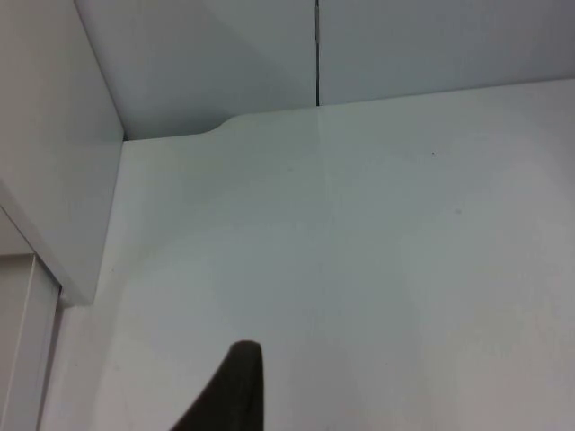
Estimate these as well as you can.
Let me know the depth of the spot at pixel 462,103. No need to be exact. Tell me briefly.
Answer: It's roughly 74 cm from the lens.
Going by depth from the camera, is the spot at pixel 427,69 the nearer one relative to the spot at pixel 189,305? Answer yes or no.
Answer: no
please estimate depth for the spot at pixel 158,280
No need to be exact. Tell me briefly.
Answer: The depth is 59 cm.
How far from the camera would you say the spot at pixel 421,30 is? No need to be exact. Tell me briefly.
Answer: Maybe 68 cm.
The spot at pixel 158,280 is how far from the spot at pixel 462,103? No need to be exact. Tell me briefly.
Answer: Somewhere around 46 cm.
